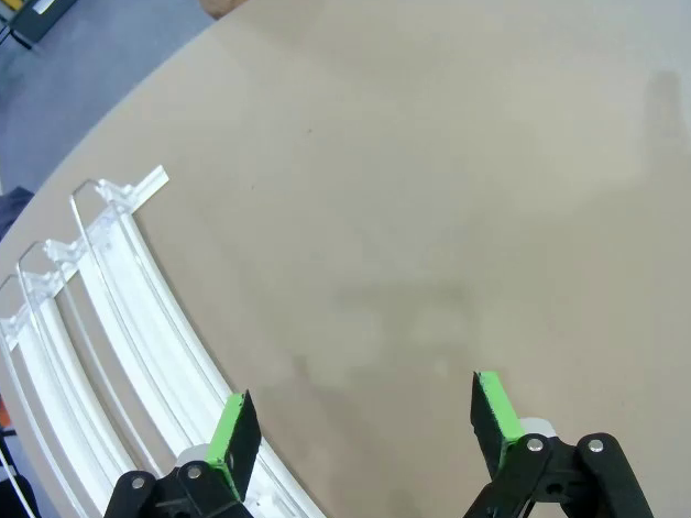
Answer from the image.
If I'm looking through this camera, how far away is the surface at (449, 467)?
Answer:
About 22.2 centimeters.
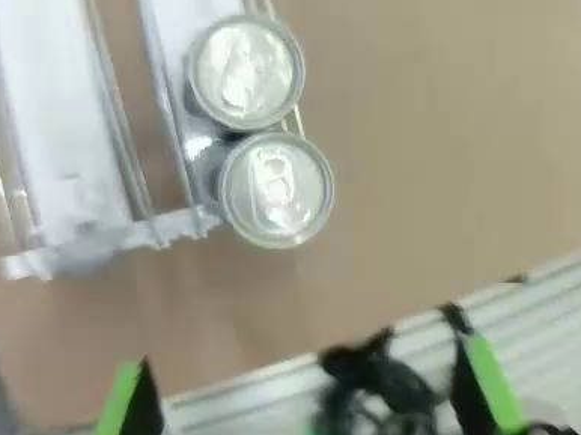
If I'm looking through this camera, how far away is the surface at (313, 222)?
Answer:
About 26.1 centimeters.
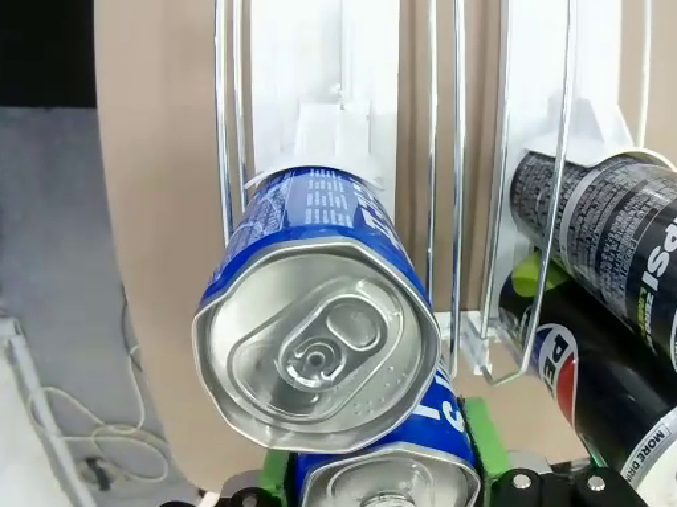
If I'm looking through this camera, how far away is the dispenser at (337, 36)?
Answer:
About 19.9 centimeters.
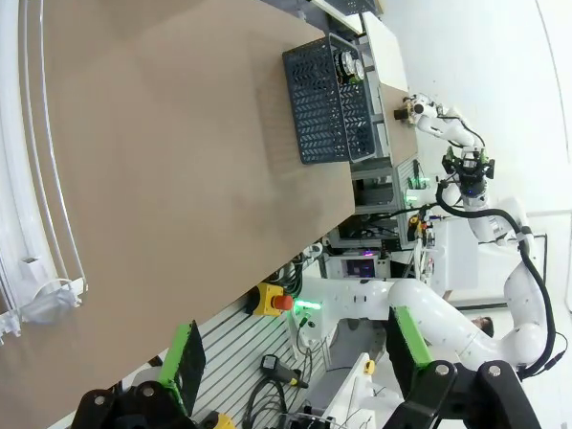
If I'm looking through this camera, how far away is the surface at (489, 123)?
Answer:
About 336.3 centimeters.
